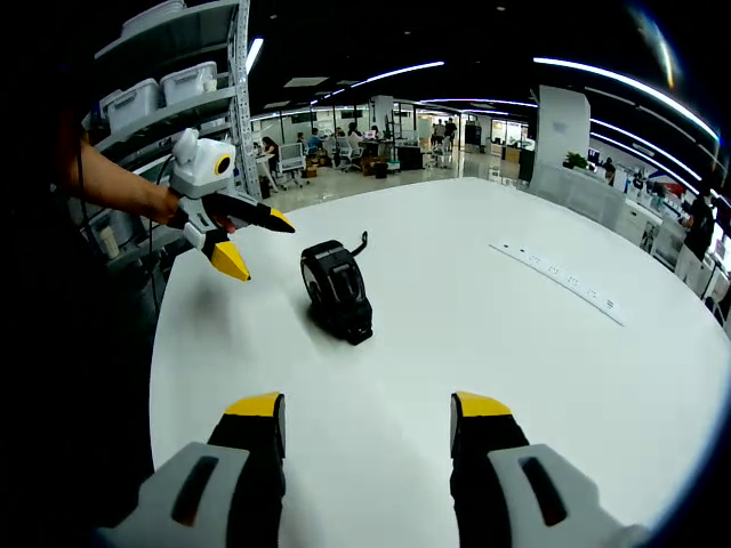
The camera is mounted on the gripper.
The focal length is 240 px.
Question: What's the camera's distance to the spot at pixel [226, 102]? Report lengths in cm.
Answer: roughly 75.3 centimetres

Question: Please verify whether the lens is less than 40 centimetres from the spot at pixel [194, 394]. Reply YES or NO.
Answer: YES

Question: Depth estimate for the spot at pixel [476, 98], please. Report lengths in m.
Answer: roughly 4.329 metres

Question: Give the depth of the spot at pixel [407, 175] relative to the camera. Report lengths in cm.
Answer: roughly 432.7 centimetres

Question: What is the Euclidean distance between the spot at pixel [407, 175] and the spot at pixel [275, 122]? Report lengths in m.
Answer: roughly 3.737 metres

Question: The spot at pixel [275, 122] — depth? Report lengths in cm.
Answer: roughly 485.2 centimetres

